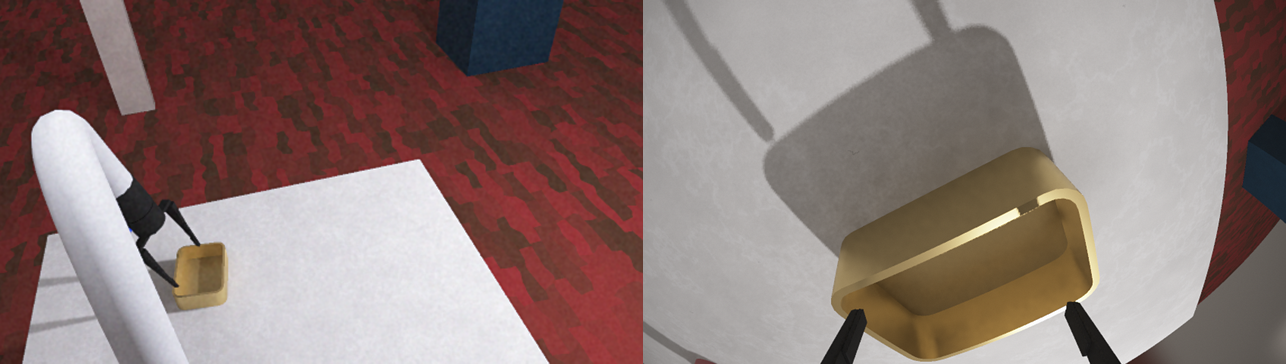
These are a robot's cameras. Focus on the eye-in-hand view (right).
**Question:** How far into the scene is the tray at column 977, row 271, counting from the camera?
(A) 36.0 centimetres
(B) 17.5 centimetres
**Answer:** B

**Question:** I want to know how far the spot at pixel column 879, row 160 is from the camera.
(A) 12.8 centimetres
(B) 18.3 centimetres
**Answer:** A

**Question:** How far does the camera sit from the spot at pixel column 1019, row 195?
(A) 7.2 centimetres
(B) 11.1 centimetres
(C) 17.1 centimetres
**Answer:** B

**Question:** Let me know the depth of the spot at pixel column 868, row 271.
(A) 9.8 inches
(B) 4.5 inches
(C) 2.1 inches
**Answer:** B

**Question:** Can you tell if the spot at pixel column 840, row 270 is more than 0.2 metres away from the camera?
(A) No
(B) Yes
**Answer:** A

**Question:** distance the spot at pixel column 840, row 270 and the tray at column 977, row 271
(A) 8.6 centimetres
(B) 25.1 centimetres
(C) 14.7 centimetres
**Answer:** A

